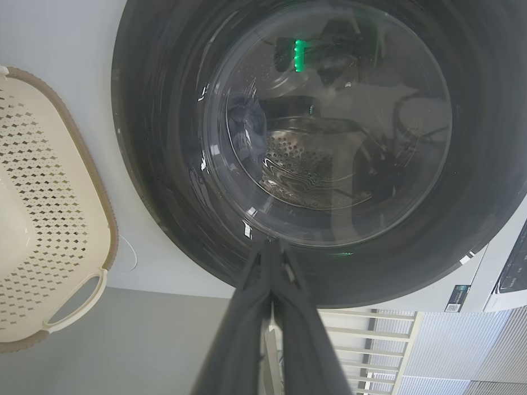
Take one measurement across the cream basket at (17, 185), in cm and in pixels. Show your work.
Actual span ≈ 30.4 cm
Edges: (17, 69), (17, 350)
Span in pixels = 350 − 69 = 281 px
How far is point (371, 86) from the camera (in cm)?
31.0
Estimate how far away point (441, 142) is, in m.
0.30
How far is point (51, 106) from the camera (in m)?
0.34
